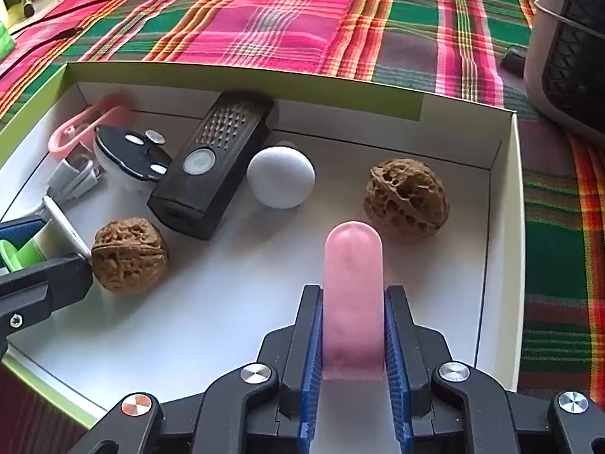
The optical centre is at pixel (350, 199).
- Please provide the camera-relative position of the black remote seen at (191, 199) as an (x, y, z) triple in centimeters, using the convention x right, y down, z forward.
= [-5.6, 0.0, 13.0]
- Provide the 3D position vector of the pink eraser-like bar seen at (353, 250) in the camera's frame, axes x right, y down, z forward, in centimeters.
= [0.1, 1.5, 11.4]
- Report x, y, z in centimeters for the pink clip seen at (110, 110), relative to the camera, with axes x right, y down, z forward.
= [-12.7, -4.7, 17.6]
